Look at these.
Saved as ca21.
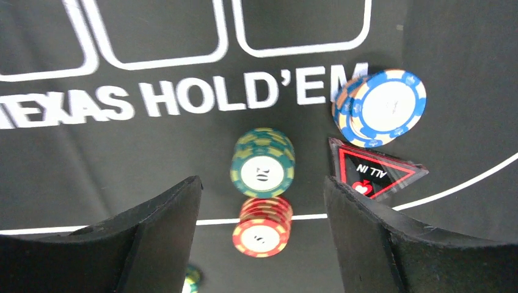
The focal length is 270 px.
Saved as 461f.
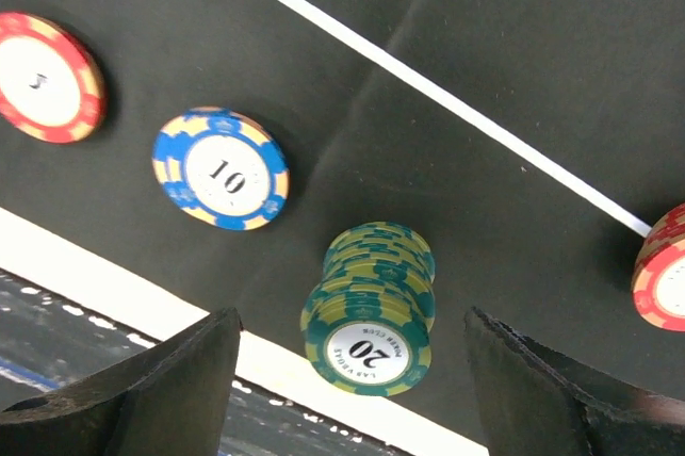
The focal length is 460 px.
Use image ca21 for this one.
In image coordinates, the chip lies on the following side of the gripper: right.
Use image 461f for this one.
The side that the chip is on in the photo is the left.
